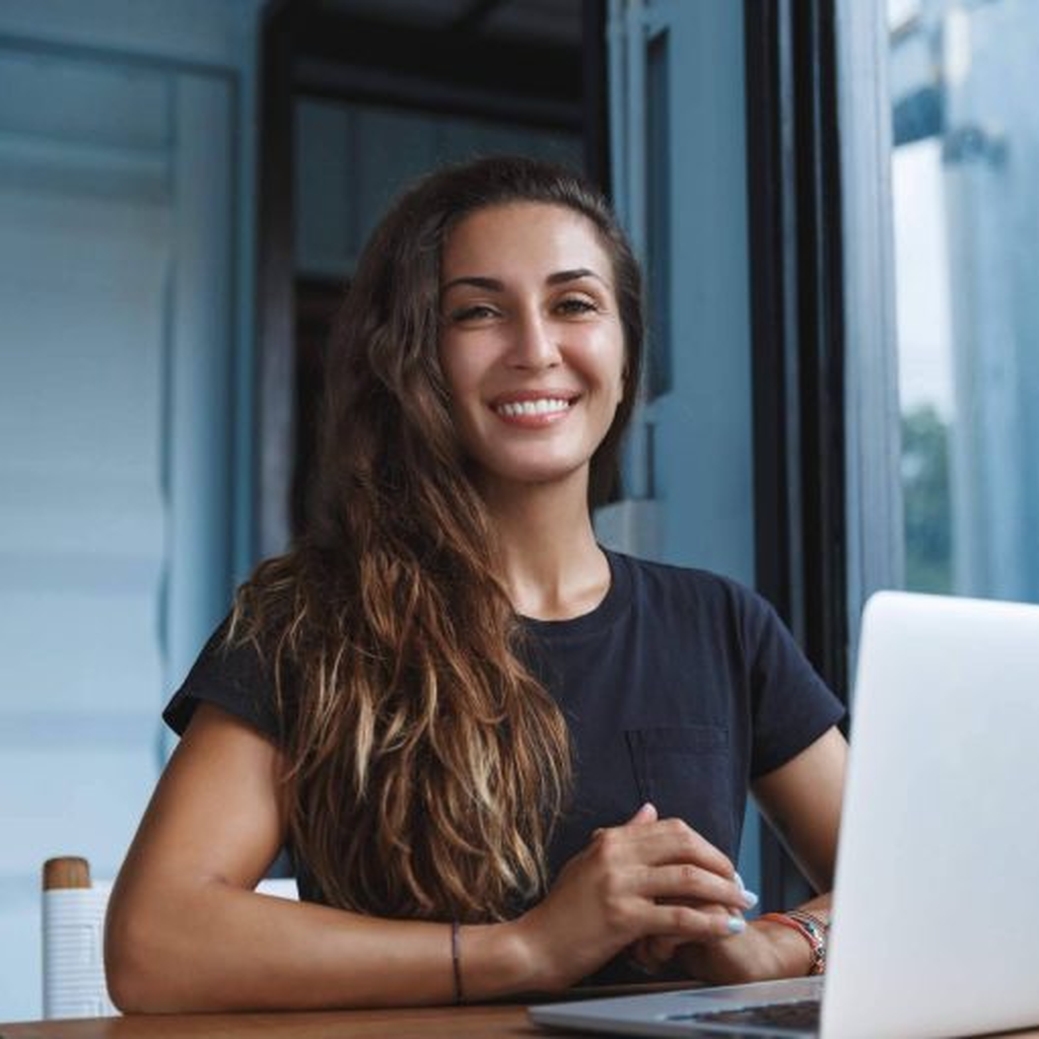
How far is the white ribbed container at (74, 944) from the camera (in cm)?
183.8
